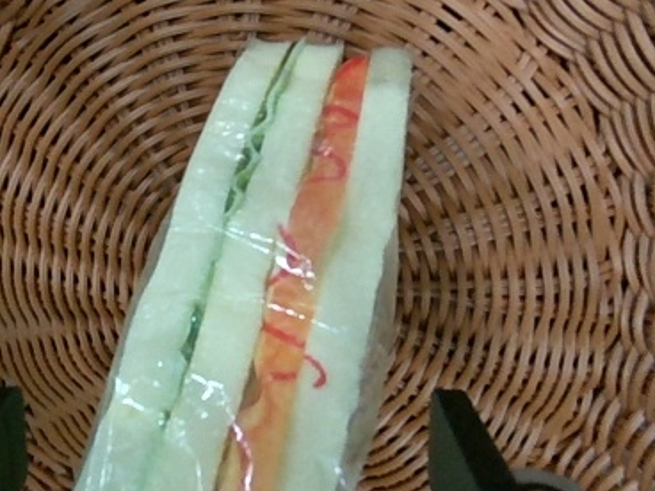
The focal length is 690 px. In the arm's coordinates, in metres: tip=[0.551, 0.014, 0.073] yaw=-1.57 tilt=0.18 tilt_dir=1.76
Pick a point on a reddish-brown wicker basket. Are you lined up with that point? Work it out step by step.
Reddish-brown wicker basket: at (600, 189)
Going straight down, the gripper lands at: (233, 399)
Gap right in the image ≈ 0.094 m
Gap up in the image ≈ 0.040 m
Image right, in the arm's axes = (cos(yaw), sin(yaw)) = (cos(-1.57), sin(-1.57)) = (0.001, -1.000)
Image up, in the arm's axes = (-sin(yaw), cos(yaw)) = (1.000, 0.001)
Move = gap right × image right + gap up × image up = 0.094 × (0.001, -1.000) + 0.040 × (1.000, 0.001) = (0.040, -0.094) m
Target = tip + move = (0.551, 0.014) + (0.040, -0.094) = (0.591, -0.080) m
Distance to move = √(0.040² + (-0.094)²) = 0.102 m
Lined up (within 0.02 m)? 0.102 ≥ 0.02, so no
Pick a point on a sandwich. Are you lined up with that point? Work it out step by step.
Sandwich: at (264, 331)
Going straight down, the gripper lands at: (233, 399)
Gap right in the image ≈ 0.011 m
Gap up in the image ≈ 0.026 m
Image right, in the arm's axes = (cos(yaw), sin(yaw)) = (cos(-1.57), sin(-1.57)) = (0.001, -1.000)
Image up, in the arm's axes = (-sin(yaw), cos(yaw)) = (1.000, 0.001)
Move = gap right × image right + gap up × image up = 0.011 × (0.001, -1.000) + 0.026 × (1.000, 0.001) = (0.026, -0.011) m
Target = tip + move = (0.551, 0.014) + (0.026, -0.011) = (0.577, 0.003) m
Distance to move = √(0.026² + (-0.011)²) = 0.028 m
Lined up (within 0.02 m)? 0.028 ≥ 0.02, so no
